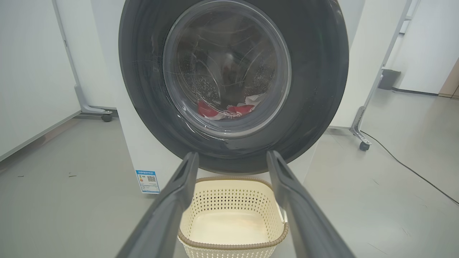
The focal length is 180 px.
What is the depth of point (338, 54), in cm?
29.9
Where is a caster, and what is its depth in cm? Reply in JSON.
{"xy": [364, 147], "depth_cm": 103.0}
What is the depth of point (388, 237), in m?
0.59
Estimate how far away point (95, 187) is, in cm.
54.3
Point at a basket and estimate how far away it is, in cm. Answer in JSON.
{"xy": [233, 225], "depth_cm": 53.6}
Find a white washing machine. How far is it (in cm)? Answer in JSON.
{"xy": [227, 67], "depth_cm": 44.9}
